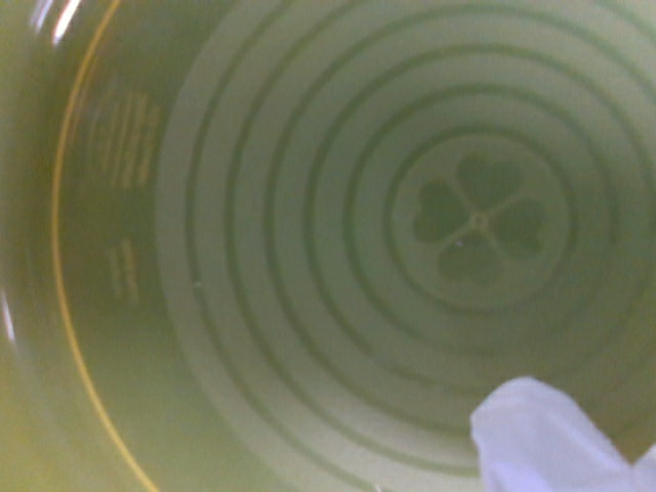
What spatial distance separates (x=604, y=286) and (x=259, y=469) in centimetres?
6.6

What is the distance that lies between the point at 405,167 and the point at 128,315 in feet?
0.177

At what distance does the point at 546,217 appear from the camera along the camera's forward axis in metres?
0.106

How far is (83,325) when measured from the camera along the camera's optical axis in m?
0.109

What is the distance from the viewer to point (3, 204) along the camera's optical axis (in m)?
0.106

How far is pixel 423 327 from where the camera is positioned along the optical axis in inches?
4.19

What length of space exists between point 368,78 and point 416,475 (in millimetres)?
68

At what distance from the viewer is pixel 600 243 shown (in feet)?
0.346

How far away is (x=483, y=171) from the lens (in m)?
0.106

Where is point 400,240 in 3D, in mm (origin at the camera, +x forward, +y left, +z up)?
(107, -12, 1)

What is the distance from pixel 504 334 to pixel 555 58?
0.047 meters

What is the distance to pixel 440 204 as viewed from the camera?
0.349 ft

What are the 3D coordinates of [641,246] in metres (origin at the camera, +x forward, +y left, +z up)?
(0.105, -0.052, 0.000)

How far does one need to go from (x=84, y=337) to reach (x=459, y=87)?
0.077 metres

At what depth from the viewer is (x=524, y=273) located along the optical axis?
0.106 metres

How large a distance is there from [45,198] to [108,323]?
2.4 centimetres

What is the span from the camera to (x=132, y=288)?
0.355 ft

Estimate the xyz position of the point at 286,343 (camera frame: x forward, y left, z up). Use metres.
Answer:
(0.107, 0.007, -0.017)
